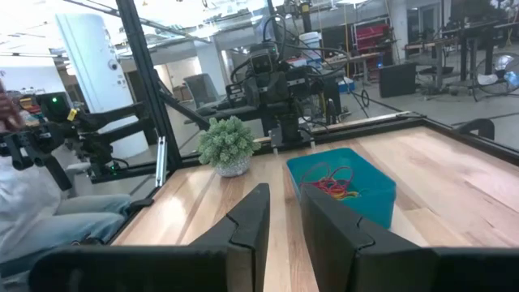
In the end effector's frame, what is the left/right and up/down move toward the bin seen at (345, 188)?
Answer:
The alignment correction needed for the bin seen at (345, 188) in the tool frame is 5.5 in to the right and 7.1 in down.
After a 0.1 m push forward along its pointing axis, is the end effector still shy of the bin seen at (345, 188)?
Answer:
yes
